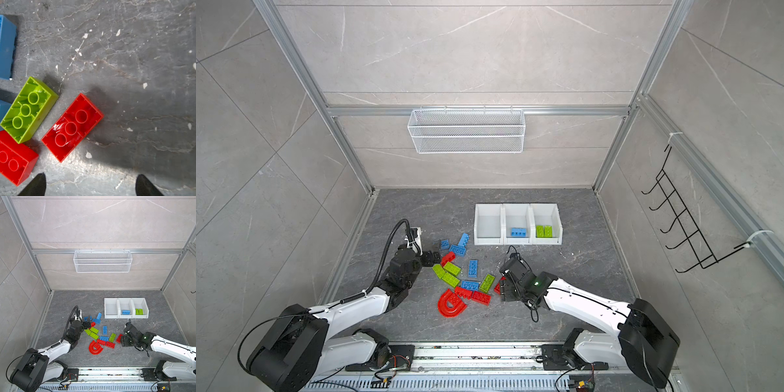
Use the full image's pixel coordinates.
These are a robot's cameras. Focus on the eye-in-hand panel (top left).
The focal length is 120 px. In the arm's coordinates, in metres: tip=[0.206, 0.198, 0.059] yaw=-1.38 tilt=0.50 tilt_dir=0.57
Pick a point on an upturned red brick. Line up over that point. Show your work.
Upturned red brick: at (72, 127)
Where the gripper would land: (99, 155)
Offset right in the picture ≈ -0.026 m
Offset up in the picture ≈ 0.031 m
Picture right, in the arm's axes = (cos(yaw), sin(yaw)) = (cos(-1.38), sin(-1.38)) = (0.190, -0.982)
Picture up, in the arm's axes = (-sin(yaw), cos(yaw)) = (0.982, 0.190)
Move = offset right × picture right + offset up × picture up = -0.026 × (0.190, -0.982) + 0.031 × (0.982, 0.190) = (0.026, 0.031) m
Goal = tip + move = (0.206, 0.198) + (0.026, 0.031) = (0.232, 0.229) m
Distance to move = √(0.026² + 0.031²) = 0.040 m
Lined up before the move (within 0.02 m)? 0.040 ≥ 0.02, so no
